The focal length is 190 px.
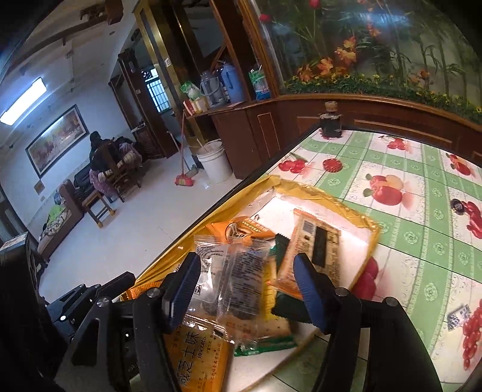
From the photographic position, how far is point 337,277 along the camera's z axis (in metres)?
0.146

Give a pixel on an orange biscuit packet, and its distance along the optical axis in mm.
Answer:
(313,250), 166 mm

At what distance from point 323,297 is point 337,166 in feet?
1.024

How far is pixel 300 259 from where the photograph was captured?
0.342 feet

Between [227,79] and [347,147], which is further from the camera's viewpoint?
[227,79]

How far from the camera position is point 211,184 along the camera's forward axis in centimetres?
199.5

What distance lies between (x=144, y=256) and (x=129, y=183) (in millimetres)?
1928

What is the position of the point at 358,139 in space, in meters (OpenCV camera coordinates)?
(0.288, -0.176, 0.390)

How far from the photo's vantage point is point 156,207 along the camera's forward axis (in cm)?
204.7

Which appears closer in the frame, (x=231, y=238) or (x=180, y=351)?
(x=180, y=351)

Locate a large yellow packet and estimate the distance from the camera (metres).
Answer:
[196,355], 0.131 metres

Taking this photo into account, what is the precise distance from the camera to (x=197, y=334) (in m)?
0.147

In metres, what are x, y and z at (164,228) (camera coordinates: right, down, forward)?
(-0.784, 0.197, 1.673)

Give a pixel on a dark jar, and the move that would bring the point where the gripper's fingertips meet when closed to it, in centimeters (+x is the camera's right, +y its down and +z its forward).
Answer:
(331, 122), offset (21.8, -25.7, 27.9)

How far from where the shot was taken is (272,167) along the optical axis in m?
0.363

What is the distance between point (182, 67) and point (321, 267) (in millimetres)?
2195

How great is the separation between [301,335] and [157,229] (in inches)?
71.34

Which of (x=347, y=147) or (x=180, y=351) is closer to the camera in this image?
(x=180, y=351)

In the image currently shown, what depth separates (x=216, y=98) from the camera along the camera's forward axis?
138.3 cm

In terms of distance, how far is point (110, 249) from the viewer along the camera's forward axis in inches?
66.50
